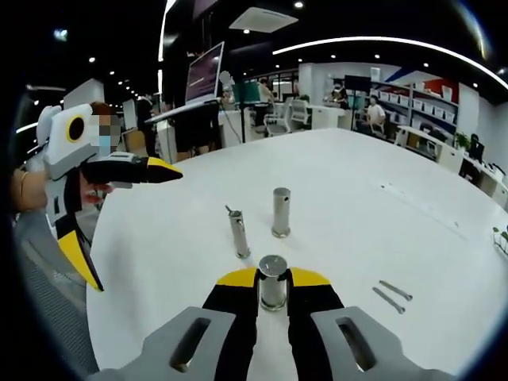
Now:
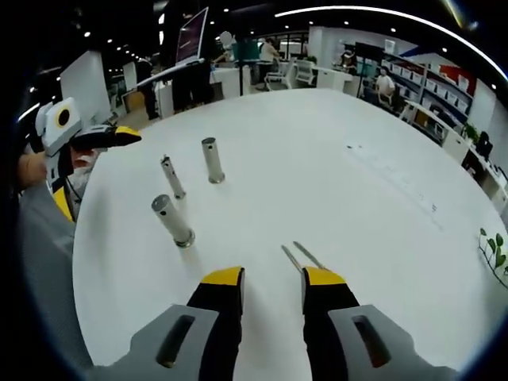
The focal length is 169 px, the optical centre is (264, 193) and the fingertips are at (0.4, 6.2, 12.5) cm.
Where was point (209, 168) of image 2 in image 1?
[276, 221]
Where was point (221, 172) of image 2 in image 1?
[288, 226]
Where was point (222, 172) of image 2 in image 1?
[288, 226]
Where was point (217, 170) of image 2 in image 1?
[284, 224]
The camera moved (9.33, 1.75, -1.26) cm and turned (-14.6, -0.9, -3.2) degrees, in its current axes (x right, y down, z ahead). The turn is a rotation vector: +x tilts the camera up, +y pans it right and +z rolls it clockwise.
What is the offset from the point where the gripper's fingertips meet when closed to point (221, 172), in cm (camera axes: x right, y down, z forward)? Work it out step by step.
Same point in image 1: (288, 226)
Lens distortion: small
Without the rotation = (288, 226) rotated by (14.6, 0.9, 3.2) degrees = (290, 184)
Parallax in x = 290 - 221 = 69 px
Pixels from centre = 290 - 264 = 26 px
Depth = (focal length * move right - pixels from centre * move ahead) / parallax = (169 * 9.33 - 26 * (-1.26)) / 69 = (1576.77 - (-32.76)) / 69 = 1609.53 / 69 = 23.3 cm
Right of the camera ~ -6.1 cm
Down from the camera ~ -3.0 cm
From the fingertips = (right, down, depth) - fingertips = (-6.1, -3.0, 23.3) - (0.4, 6.2, 12.5) = (-6.5, -9.2, 10.8) cm
Between the fingers? no
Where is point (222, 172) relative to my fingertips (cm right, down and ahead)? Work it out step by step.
Same point in image 1: (288, 226)
Lens distortion: small
Without the rotation = (288, 226) rotated by (14.6, 0.9, 3.2) degrees = (290, 184)
Parallax in x = 290 - 222 = 68 px
Pixels from centre = 290 - 264 = 26 px
Depth = (focal length * move right - pixels from centre * move ahead) / parallax = (169 * 9.33 - 26 * (-1.26)) / 68 = (1576.77 - (-32.76)) / 68 = 1609.53 / 68 = 23.7 cm
Right of the camera ~ -6.1 cm
Down from the camera ~ -3.1 cm
From the fingertips = (right, down, depth) - fingertips = (-6.1, -3.1, 23.7) - (0.4, 6.2, 12.5) = (-6.5, -9.3, 11.2) cm
Between the fingers? no
